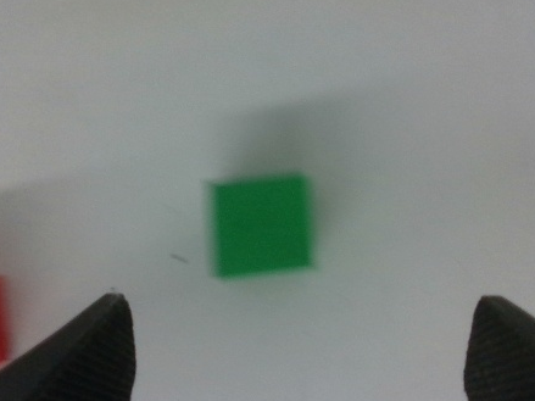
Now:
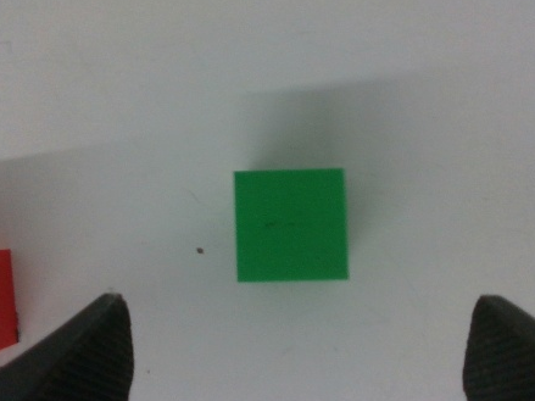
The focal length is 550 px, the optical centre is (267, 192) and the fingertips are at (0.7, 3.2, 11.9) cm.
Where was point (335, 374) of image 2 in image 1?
[311, 358]
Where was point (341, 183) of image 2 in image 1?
[307, 188]
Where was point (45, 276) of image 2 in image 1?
[31, 295]
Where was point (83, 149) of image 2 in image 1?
[64, 174]
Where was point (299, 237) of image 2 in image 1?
[269, 236]
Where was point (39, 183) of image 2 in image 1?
[23, 209]
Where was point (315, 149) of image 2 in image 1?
[281, 159]
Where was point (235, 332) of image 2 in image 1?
[215, 327]
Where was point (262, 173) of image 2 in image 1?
[233, 184]
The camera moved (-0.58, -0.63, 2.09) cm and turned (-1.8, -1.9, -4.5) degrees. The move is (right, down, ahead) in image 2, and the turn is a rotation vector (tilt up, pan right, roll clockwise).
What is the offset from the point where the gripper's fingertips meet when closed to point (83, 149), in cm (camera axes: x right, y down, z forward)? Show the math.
Match in image 1: (64, 174)
Lens distortion: small
Corrected for the turn = (64, 174) rotated by (1.8, 1.9, 4.5) degrees = (87, 142)
Disparity in y = 142 − 149 = -7 px, too small to triangulate
Estimated depth ≈ 29.8 cm
Right of the camera = (x − centre x) × depth / focal length = (83 − 267) × 29.8 / 550 = -10.0 cm
Down from the camera = (y − centre y) × depth / focal length = (149 − 192) × 29.8 / 550 = -2.3 cm
From the fingertips = (right, down, depth) − fingertips = (-10.0, -2.3, 29.8) − (0.7, 3.2, 11.9) = (-10.7, -5.5, 17.9) cm
Between the fingers? no
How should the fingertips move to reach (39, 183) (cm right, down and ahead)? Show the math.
Match in image 1: (23, 209)
Lens distortion: small
Corrected for the turn = (23, 209) rotated by (1.8, 1.9, 4.5) degrees = (45, 173)
Disparity in y = 173 − 183 = -10 px
Pixels from centre = 173 − 192 = -19 px
Depth = (focal length × move down − pixels from centre × move ahead) / disparity = (550 × (-0.63) − (-19) × 2.09) / (-10) = (-346.5 − (-39.71)) / (-10) = -306.79 / (-10) = 30.7 cm
Right of the camera = (x − centre x) × depth / focal length = (39 − 267) × 30.7 / 550 = -12.7 cm
Down from the camera = (y − centre y) × depth / focal length = (183 − 192) × 30.7 / 550 = -0.5 cm
From the fingertips = (right, down, depth) − fingertips = (-12.7, -0.5, 30.7) − (0.7, 3.2, 11.9) = (-13.4, -3.7, 18.8) cm
Between the fingers? no
